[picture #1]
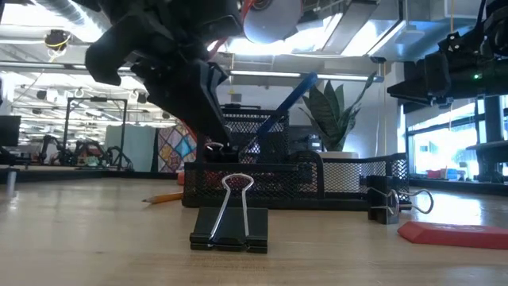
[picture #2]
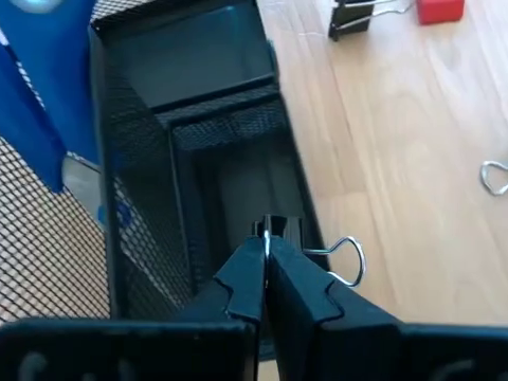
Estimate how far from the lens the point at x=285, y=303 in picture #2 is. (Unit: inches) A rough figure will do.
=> ~3 inches
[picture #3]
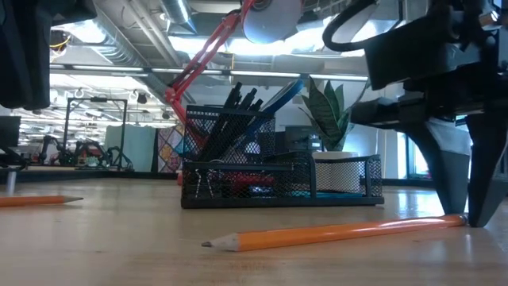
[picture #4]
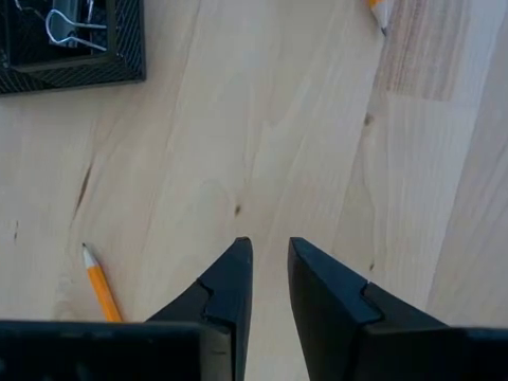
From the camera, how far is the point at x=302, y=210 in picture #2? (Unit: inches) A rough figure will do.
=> ~7 inches
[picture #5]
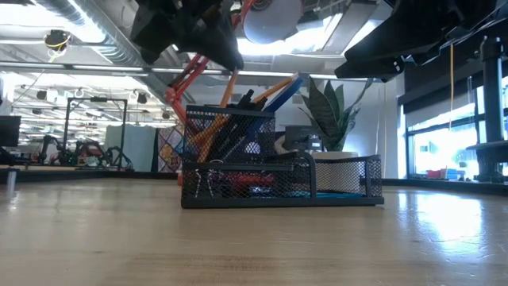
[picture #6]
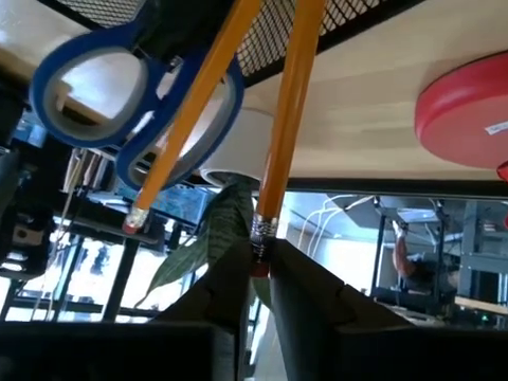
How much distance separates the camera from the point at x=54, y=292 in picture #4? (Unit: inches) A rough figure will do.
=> ~7 inches
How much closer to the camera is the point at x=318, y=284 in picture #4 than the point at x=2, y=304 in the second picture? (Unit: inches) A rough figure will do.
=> 4 inches
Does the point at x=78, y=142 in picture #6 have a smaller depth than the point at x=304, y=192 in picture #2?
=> yes
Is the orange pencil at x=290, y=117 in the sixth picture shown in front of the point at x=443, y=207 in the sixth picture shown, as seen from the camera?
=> yes
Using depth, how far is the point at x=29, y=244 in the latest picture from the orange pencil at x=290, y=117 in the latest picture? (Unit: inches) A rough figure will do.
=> ~8 inches
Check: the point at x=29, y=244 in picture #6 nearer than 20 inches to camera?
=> yes
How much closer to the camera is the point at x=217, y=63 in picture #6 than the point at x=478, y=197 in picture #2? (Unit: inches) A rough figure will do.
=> 2 inches
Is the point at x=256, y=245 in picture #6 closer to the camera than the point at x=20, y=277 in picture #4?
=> yes
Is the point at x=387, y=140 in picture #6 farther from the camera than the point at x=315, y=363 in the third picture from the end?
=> yes
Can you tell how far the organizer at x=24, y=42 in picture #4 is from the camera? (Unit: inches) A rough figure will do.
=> ~6 inches
